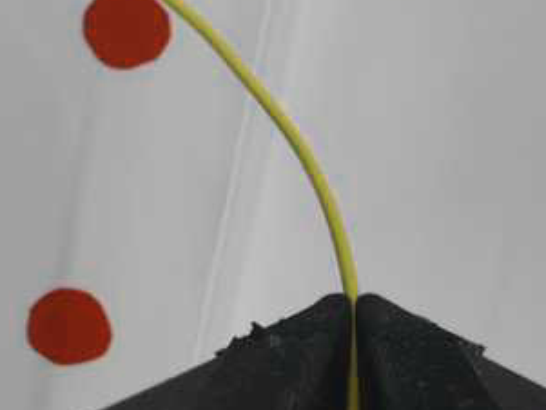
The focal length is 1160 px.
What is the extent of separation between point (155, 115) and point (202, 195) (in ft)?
0.061

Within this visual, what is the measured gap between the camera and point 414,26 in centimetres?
26.1

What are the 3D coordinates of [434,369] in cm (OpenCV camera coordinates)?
(1.6, 1.7, 11.5)

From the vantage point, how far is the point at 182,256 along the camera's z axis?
0.235 metres

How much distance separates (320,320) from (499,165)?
0.128 m

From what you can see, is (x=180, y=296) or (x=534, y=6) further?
(x=534, y=6)

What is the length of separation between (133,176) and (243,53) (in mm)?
34

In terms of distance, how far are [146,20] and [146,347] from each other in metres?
0.066

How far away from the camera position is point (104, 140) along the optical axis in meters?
0.235

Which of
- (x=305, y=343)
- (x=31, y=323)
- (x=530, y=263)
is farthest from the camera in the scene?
(x=530, y=263)

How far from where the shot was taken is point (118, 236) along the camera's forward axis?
23.5cm

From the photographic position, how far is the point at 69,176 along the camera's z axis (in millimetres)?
235

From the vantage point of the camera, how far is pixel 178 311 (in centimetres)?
23.4

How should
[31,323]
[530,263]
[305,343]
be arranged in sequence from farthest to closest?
[530,263] > [31,323] > [305,343]

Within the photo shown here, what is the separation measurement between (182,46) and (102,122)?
0.073ft

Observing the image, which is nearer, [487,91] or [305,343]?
[305,343]

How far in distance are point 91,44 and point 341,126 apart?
5.9 centimetres

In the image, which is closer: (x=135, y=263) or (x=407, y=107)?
(x=135, y=263)

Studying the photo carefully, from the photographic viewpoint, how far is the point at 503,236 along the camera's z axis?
25.9cm

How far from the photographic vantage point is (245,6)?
0.237 m

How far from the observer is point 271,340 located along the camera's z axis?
0.128 m

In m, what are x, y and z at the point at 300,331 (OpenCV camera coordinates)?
(0.003, 0.015, 0.134)

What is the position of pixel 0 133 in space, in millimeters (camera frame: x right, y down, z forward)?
(-54, -14, 235)
